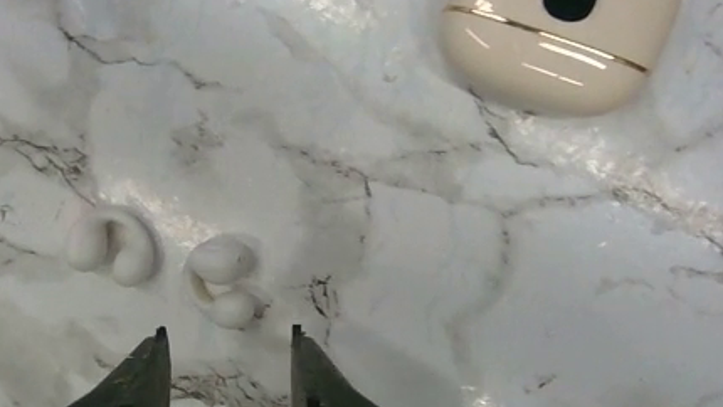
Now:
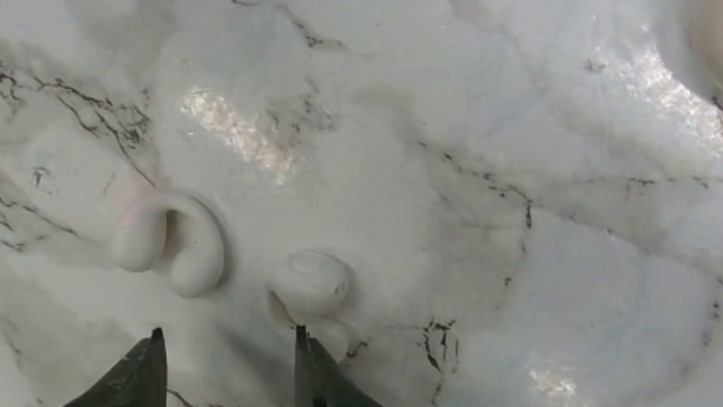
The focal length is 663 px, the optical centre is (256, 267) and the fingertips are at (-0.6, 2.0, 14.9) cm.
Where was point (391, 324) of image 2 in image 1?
[284, 286]
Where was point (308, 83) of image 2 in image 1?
[199, 114]
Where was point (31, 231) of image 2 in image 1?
[0, 257]
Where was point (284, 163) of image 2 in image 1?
[190, 175]
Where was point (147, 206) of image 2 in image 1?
[90, 220]
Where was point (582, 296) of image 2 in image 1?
[415, 242]
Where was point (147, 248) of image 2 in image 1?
[93, 251]
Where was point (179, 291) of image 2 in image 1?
[121, 282]
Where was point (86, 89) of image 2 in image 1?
[36, 140]
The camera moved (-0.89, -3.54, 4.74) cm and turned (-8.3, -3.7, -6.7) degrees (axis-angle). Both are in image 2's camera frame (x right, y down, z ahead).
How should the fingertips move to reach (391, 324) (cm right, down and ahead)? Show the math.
Same point in image 1: (284, 286)
Lens distortion: small
Without the rotation = (284, 286) rotated by (8.3, 3.7, 6.7) degrees = (331, 195)
Parallax in y = 195 − 324 = -129 px
Pixels from centre = 195 − 267 = -72 px
Depth = (focal length × move down − pixels from centre × move ahead) / parallax = (663 × (-3.54) − (-72) × 4.74) / (-129) = (-2347.02 − (-341.28)) / (-129) = -2005.74 / (-129) = 15.5 cm
Right of the camera = (x − centre x) × depth / focal length = (391 − 256) × 15.5 / 663 = 3.2 cm
Down from the camera = (y − centre y) × depth / focal length = (324 − 267) × 15.5 / 663 = 1.3 cm
From the fingertips = (right, down, depth) − fingertips = (3.2, 1.3, 15.5) − (-0.6, 2.0, 14.9) = (3.8, -0.7, 0.6) cm
If I closed now, would that point be between the fingertips? maybe
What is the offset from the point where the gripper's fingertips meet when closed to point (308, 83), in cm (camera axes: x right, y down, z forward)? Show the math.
Same point in image 1: (199, 114)
Lens distortion: small
Without the rotation = (199, 114) rotated by (8.3, 3.7, 6.7) degrees = (265, 6)
Parallax in y = 6 − 83 = -77 px
Pixels from centre = 6 − 267 = -261 px
Depth = (focal length × move down − pixels from centre × move ahead) / parallax = (663 × (-3.54) − (-261) × 4.74) / (-77) = (-2347.02 − (-1237.14)) / (-77) = -1109.88 / (-77) = 14.4 cm
Right of the camera = (x − centre x) × depth / focal length = (308 − 256) × 14.4 / 663 = 1.1 cm
Down from the camera = (y − centre y) × depth / focal length = (83 − 267) × 14.4 / 663 = -4.0 cm
From the fingertips = (right, down, depth) − fingertips = (1.1, -4.0, 14.4) − (-0.6, 2.0, 14.9) = (1.7, -6.0, -0.5) cm
If I closed now, would that point be between the fingertips? no
